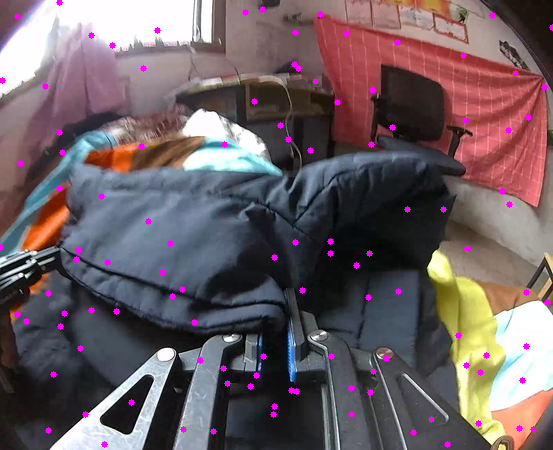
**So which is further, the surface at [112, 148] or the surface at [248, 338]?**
The surface at [112, 148]

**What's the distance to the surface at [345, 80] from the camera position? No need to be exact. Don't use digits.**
One hundred eight centimetres

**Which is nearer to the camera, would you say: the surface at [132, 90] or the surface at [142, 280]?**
The surface at [142, 280]

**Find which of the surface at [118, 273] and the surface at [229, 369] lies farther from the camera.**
The surface at [118, 273]

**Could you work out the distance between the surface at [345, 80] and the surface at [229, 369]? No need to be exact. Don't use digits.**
One hundred sixty centimetres

